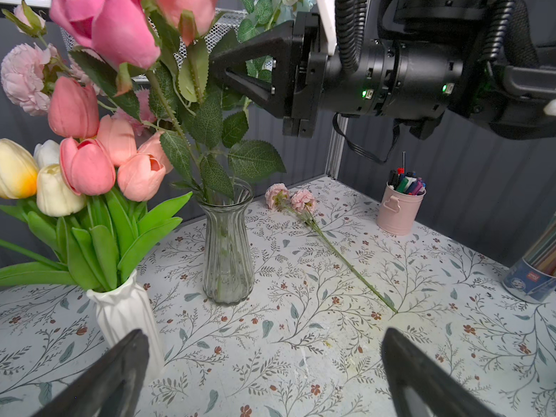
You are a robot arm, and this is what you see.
In image terms, to be aligned with the gripper, the white vase must travel to the right.
best vertical move in the frame to get away from the small pink bloom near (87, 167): down
Compared with the small pink bloom, the white vase is, in distance from the camera, farther.
Horizontal direction the small pink bloom must be moved in the image to align with the gripper: right.
Vertical direction of the white vase from the small pink bloom in the frame: down
